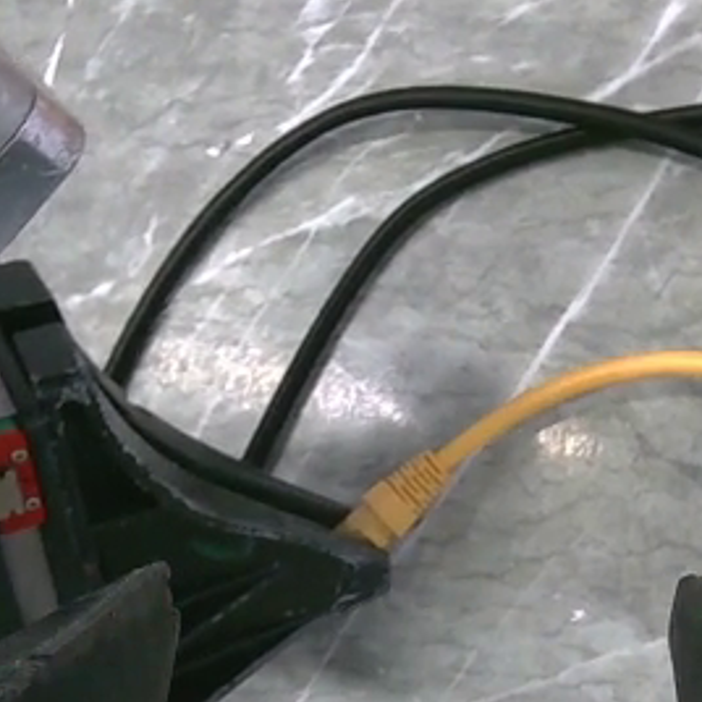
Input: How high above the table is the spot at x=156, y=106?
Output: Approximately 0.000 m
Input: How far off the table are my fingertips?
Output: Approximately 0.128 m
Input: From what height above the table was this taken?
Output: Approximately 0.270 m
